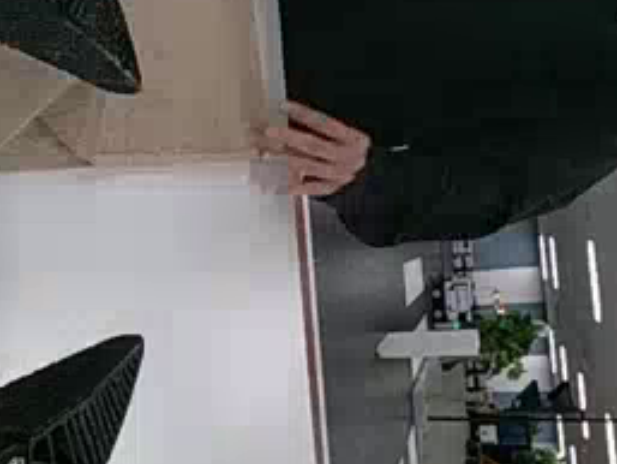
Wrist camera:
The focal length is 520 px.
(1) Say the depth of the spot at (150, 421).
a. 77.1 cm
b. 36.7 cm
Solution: b.
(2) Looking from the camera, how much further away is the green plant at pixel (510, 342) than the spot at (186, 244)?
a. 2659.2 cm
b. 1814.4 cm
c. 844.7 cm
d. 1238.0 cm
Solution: c.
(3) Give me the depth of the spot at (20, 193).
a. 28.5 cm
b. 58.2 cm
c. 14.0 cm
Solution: a.
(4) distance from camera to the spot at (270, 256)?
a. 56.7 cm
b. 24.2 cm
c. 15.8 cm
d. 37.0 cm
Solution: a.
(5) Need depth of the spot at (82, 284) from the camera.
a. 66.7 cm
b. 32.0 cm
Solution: b.
